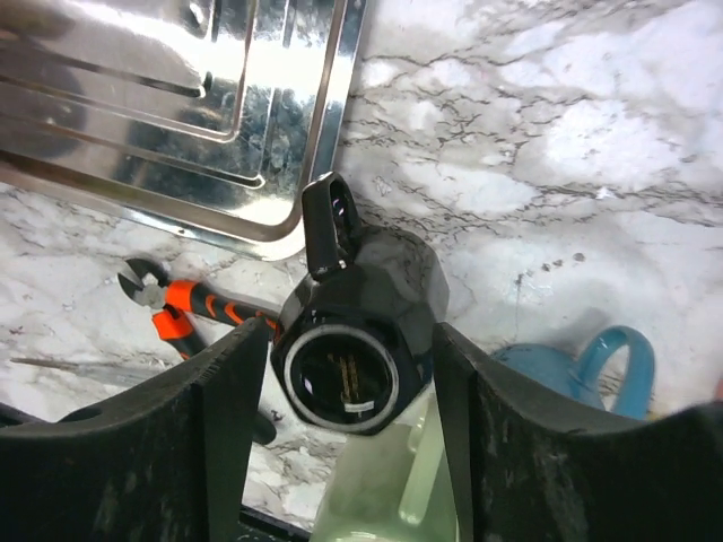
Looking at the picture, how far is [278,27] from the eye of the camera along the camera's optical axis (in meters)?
0.247

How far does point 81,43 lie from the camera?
271 mm

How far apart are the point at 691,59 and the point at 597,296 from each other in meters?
0.129

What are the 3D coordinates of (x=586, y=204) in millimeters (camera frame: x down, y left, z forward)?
(-39, -123, 245)

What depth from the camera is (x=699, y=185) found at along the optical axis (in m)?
0.232

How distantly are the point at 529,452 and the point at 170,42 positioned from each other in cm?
29.3

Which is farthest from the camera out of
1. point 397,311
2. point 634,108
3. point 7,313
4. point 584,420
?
point 7,313

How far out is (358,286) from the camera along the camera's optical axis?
183 millimetres

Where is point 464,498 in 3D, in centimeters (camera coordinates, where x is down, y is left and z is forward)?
(5.2, -2.3, 10.2)

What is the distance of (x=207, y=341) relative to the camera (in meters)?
0.317

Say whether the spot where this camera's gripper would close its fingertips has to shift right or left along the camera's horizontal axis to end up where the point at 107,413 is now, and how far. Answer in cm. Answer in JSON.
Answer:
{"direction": "left", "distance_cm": 3.9}

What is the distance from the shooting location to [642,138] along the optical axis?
0.757ft

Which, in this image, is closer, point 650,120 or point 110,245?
point 650,120

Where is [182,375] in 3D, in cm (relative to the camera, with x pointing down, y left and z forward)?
(2.3, 4.1, 9.8)

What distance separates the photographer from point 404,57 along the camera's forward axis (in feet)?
0.791

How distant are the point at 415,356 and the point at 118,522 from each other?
12.1 cm

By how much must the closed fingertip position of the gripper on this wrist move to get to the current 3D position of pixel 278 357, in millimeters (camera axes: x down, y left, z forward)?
(14, 29, 29)

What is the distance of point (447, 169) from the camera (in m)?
0.253

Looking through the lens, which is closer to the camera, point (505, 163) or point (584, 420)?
point (584, 420)

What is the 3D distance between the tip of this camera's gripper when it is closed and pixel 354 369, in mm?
32

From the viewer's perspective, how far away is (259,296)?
0.299m

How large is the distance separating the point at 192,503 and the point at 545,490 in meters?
0.067

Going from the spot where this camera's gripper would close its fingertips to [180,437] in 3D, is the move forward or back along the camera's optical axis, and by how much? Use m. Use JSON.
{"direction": "back", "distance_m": 0.068}

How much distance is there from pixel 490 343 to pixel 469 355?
178 mm

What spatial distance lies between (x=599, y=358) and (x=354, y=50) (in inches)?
8.47

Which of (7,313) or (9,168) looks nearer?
(9,168)

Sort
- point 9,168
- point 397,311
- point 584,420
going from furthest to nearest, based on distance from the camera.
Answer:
1. point 9,168
2. point 397,311
3. point 584,420
